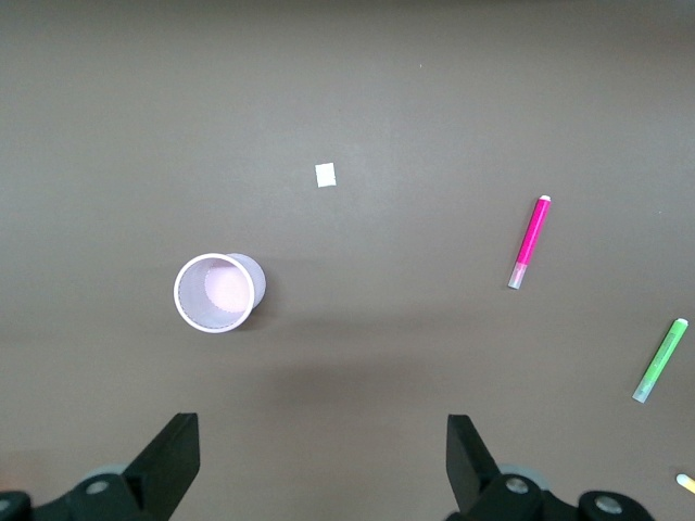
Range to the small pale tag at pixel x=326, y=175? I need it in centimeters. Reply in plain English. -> The distance between the lens and the small pale tag at pixel x=326, y=175 is 55.7 centimeters.
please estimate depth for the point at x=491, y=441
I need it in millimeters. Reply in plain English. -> In this image, the depth of the point at x=491, y=441 is roughly 599 millimeters.
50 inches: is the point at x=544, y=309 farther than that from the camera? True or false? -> False.
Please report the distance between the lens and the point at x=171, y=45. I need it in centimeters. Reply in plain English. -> The estimated depth of the point at x=171, y=45 from the camera is 53.5 centimeters.
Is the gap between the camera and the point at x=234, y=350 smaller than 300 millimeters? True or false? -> False.
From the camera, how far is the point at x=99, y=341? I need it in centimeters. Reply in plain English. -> The point at x=99, y=341 lies at roughly 56.8 centimeters from the camera.
